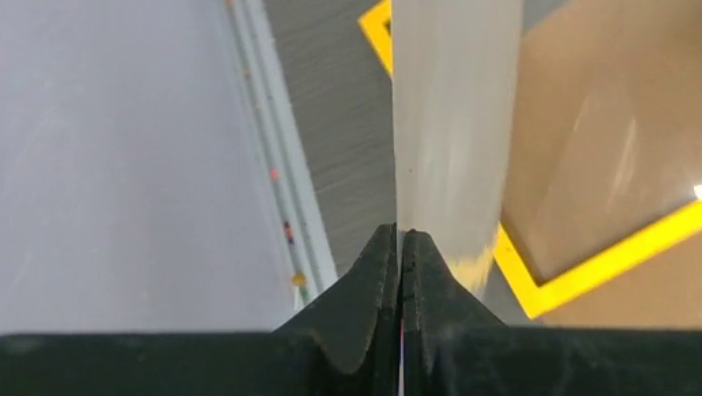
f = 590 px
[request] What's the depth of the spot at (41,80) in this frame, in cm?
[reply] 49.7 cm.
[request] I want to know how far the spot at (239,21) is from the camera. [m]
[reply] 0.711 m.
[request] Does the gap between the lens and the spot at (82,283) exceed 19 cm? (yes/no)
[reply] Yes.
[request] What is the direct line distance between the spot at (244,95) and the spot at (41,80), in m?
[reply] 0.253 m.
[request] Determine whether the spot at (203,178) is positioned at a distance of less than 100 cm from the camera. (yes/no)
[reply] Yes.
